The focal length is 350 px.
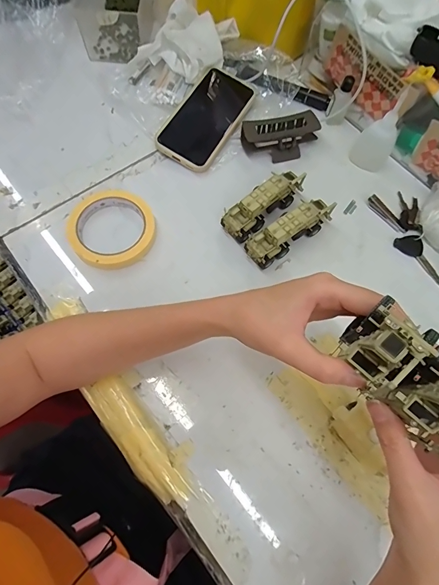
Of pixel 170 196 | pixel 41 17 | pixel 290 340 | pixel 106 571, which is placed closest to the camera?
pixel 290 340

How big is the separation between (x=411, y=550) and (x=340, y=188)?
15.49 inches

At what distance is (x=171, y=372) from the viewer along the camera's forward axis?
368mm

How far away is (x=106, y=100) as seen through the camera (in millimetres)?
491

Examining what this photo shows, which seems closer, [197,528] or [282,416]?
[197,528]

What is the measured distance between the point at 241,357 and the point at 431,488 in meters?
0.201

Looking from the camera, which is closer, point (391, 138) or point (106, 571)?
point (106, 571)

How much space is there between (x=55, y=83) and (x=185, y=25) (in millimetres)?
213

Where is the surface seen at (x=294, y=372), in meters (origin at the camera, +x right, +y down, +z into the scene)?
(0.080, 0.085, 0.372)

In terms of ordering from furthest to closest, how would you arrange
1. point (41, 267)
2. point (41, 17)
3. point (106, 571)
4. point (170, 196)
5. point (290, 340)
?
point (41, 17), point (170, 196), point (41, 267), point (106, 571), point (290, 340)

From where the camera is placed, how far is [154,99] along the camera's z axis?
495mm

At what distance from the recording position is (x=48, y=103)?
0.488 meters

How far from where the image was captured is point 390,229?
0.442 m

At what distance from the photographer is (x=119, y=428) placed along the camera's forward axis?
343 millimetres

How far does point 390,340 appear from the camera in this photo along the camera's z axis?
0.185 meters

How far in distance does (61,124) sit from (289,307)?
1.391 feet

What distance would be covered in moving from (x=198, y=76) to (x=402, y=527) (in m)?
0.543

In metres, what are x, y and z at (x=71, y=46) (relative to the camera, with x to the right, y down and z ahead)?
(-0.223, -0.372, 0.528)

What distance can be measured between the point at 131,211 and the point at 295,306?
0.971 ft

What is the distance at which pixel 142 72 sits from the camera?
20.52 inches

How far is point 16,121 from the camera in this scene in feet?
1.542

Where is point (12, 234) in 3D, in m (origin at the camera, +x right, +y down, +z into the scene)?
(-0.247, -0.069, 0.417)

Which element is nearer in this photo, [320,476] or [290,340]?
[290,340]
